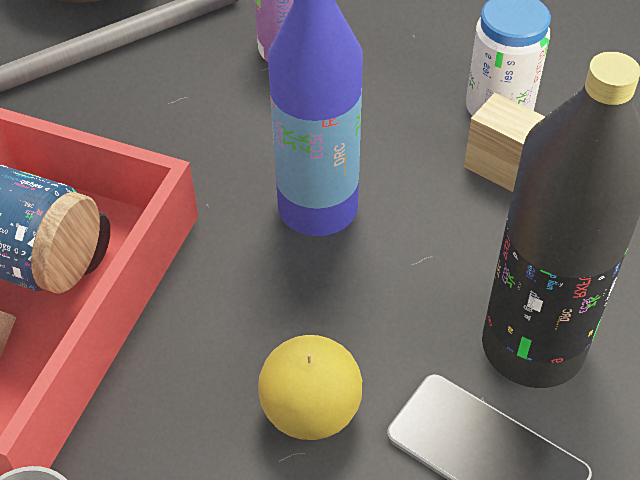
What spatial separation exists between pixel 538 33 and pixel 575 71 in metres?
0.160

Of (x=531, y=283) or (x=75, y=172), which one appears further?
(x=75, y=172)

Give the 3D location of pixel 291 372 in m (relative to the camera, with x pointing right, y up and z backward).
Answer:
(-0.021, -0.099, -0.753)

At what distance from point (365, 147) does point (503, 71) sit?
0.153m

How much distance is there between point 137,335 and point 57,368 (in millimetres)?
115

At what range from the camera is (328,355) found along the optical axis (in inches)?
30.01

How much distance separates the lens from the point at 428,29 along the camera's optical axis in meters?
1.103

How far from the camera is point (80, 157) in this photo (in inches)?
36.17

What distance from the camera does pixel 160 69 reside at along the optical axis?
1.067 metres

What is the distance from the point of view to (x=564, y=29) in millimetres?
1101

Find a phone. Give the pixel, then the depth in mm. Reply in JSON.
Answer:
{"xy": [475, 439], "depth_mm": 789}

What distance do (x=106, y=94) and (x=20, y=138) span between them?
13.9 cm

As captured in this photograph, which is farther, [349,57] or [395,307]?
[395,307]

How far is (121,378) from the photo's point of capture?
0.836 m

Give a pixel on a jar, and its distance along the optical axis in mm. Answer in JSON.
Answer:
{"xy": [508, 52], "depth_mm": 926}

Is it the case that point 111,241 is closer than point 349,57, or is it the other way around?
point 349,57

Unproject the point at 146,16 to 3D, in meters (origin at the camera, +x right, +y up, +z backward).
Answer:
(-0.187, 0.241, -1.082)

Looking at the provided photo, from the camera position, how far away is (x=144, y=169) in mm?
896

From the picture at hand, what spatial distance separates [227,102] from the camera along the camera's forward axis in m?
1.036
